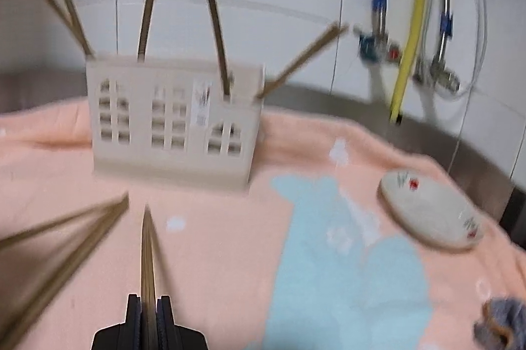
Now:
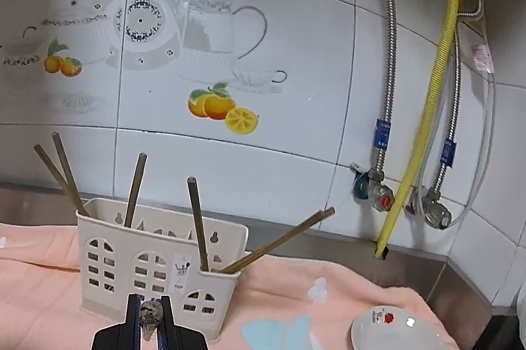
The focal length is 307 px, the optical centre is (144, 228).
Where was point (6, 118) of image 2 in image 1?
[1, 11]
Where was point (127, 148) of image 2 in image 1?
[129, 16]
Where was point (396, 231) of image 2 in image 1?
[407, 99]
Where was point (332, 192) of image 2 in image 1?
[338, 53]
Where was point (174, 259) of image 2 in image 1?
[194, 87]
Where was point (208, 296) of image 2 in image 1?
[233, 129]
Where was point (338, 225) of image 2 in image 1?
[349, 86]
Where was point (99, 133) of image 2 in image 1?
[99, 10]
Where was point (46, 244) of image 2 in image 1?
[50, 121]
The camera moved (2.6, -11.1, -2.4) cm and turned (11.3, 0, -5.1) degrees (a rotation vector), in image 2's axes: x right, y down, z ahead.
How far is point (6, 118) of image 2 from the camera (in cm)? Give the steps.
Match in image 1: (1, 11)
Lens distortion: too large to triangulate
Depth by eye ≈ 46.0 cm
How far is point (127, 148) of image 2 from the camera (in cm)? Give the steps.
Match in image 1: (129, 16)
Lens distortion: too large to triangulate
Depth by eye ≈ 44.2 cm
